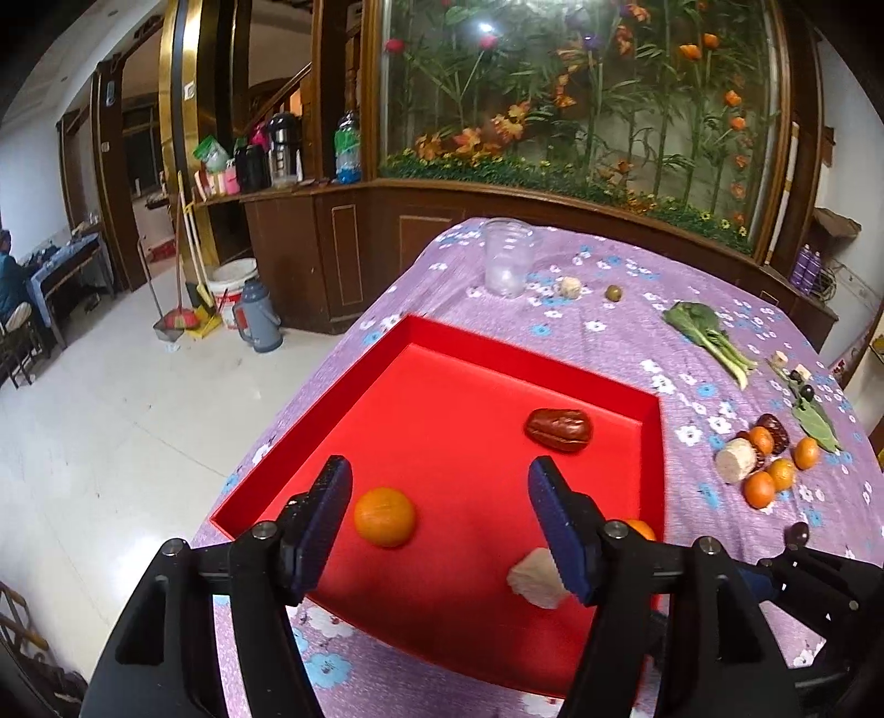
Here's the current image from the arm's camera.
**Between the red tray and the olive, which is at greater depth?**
olive

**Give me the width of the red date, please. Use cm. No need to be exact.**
3

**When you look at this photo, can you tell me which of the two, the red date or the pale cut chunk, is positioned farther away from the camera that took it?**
red date

